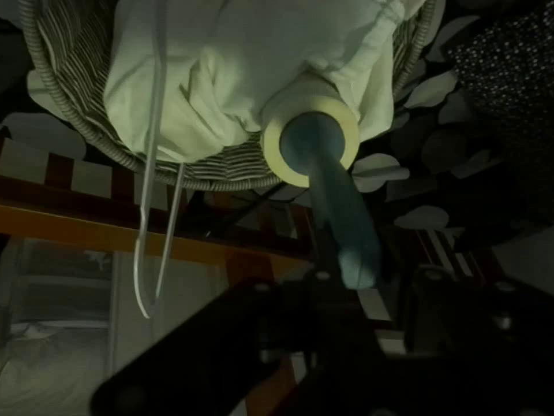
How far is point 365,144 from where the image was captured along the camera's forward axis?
757mm

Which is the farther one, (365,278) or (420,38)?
(420,38)

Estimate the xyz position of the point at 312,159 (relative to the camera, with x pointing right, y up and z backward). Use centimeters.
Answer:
(1.7, 2.4, -20.9)

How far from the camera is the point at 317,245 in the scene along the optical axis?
155 millimetres

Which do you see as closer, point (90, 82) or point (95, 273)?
point (90, 82)

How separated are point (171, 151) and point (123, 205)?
1.362 ft

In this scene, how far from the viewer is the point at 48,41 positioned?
0.869 ft

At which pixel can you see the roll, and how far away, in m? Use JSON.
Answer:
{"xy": [274, 139], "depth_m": 0.233}

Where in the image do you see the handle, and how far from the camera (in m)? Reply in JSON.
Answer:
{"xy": [342, 220], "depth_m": 0.160}

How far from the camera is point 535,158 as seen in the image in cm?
77.2

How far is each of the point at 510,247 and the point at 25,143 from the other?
1432mm

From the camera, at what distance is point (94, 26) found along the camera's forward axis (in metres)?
0.331

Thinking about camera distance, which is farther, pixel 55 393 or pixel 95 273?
pixel 95 273

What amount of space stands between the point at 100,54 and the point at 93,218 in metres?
0.356

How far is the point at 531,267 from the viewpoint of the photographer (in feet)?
4.499

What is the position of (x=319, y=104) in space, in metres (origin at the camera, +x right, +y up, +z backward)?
(0.023, 0.055, -0.227)

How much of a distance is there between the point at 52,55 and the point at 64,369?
5.155 ft

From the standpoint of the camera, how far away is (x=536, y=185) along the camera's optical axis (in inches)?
33.53

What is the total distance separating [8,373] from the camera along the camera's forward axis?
147.6 centimetres
